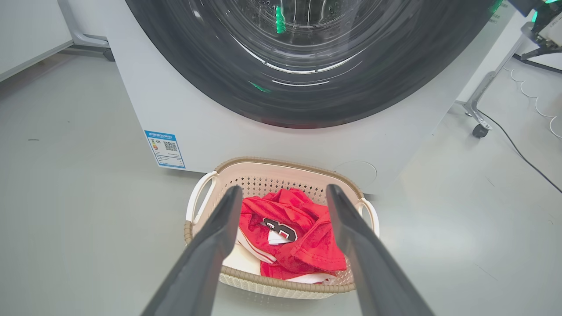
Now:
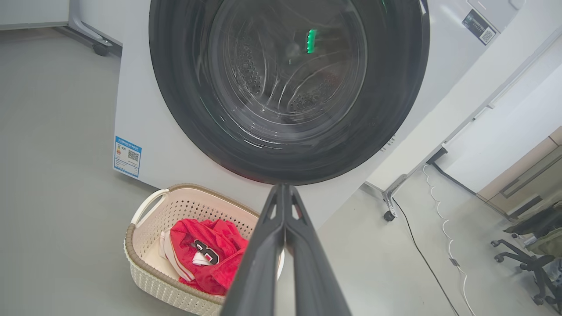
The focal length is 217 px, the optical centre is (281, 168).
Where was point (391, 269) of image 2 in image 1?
[501, 193]
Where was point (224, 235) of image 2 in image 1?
[294, 206]
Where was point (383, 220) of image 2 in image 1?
[472, 138]
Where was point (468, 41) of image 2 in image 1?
out of view
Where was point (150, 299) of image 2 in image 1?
[238, 288]
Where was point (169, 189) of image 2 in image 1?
[217, 171]
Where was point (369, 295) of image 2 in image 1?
[481, 229]
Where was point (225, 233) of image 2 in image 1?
[294, 203]
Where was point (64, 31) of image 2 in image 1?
[74, 52]
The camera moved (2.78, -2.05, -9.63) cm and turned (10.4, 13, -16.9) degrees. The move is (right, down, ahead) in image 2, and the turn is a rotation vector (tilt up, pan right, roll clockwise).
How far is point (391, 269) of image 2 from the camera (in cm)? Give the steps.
Match in image 1: (501, 193)
Lens distortion: too large to triangulate
Depth by eye ≈ 84.7 cm
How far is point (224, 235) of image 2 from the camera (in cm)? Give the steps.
Match in image 1: (294, 206)
Lens distortion: small
Corrected for the turn = (294, 206) rotated by (-10.4, -13, 16.9) degrees = (226, 244)
Parallax in y = 244 − 235 = 9 px, too small to triangulate
Depth by eye ≈ 44.8 cm
